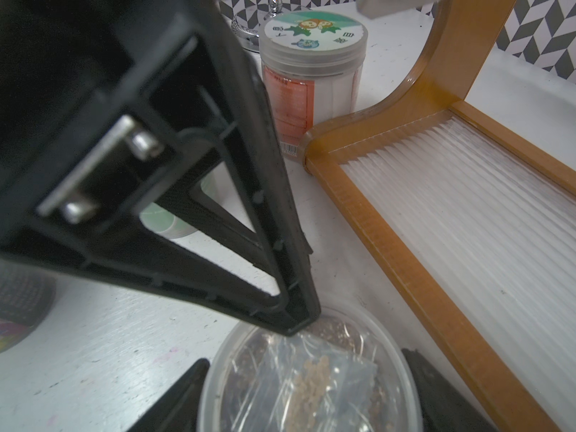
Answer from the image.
Query: In the approach direction, what's the distance between the fingertips and the tall picture-lid jar at x=314, y=67 in cm?
Result: 13.9 cm
Query: The tall picture-lid jar at x=314, y=67 left of the gripper? Write 1 for yes and 0 for no.
Result: 0
Query: In the wrist camera image, what side-to-side and up-down translation aligns the tool tip with the tub at x=310, y=389 in cm?
Result: right by 0.3 cm, down by 0.2 cm
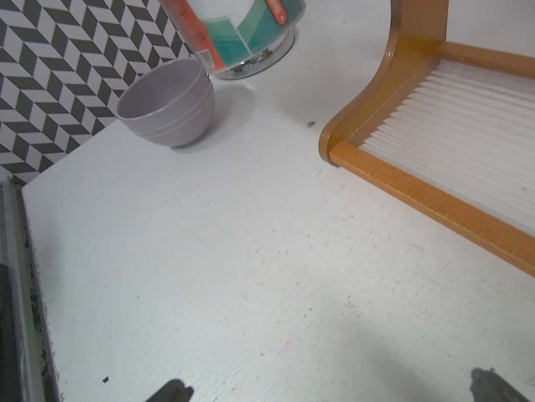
Query: In the approach direction, what's the distance between the fingertips and the can at x=236, y=8 in cm?
Result: 15.0 cm
Query: The can at x=236, y=8 left of the gripper? Write 1 for yes and 0 for no.
Result: 1
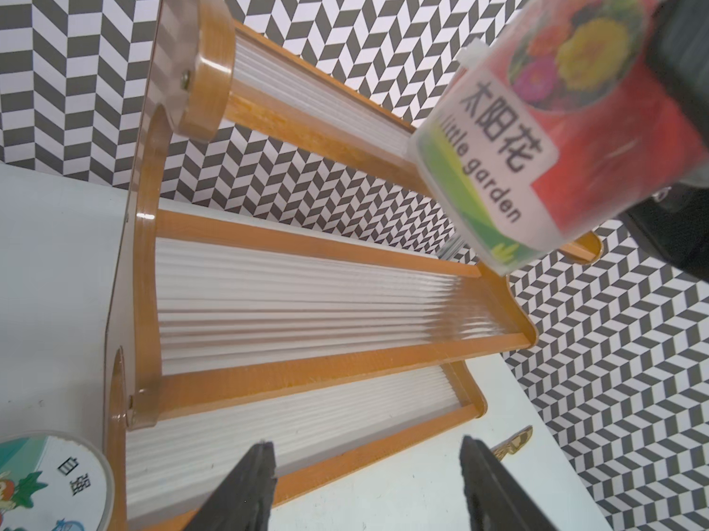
Query: In the approach direction, what's the distance between the fingertips and the cartoon-lidded tub at x=3, y=489 in cm?
Result: 3.5 cm
Query: The cartoon-lidded tub at x=3, y=489 left of the gripper? Write 1 for yes and 0 for no.
Result: 1
